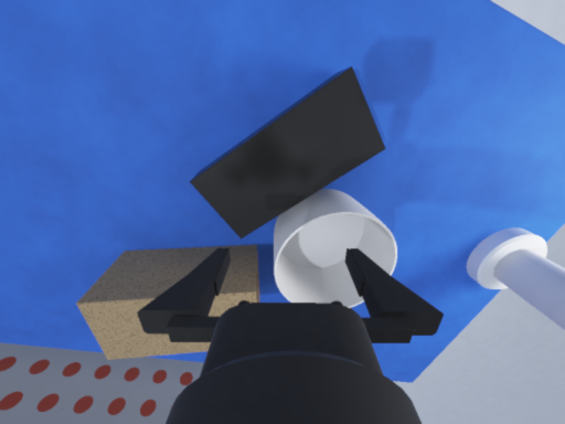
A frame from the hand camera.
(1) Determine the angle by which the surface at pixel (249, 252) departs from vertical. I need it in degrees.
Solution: Approximately 0 degrees
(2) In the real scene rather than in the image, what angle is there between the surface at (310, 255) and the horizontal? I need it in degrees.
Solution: Approximately 0 degrees
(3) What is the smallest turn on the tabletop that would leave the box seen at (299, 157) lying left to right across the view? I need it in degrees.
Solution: Approximately 33 degrees
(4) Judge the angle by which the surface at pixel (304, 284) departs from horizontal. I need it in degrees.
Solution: Approximately 87 degrees
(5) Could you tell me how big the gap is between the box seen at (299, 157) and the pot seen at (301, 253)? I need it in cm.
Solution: Approximately 0.6 cm
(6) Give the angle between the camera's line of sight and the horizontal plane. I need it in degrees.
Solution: Approximately 64 degrees
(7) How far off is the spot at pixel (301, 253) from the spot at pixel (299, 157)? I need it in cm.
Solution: Approximately 13.0 cm
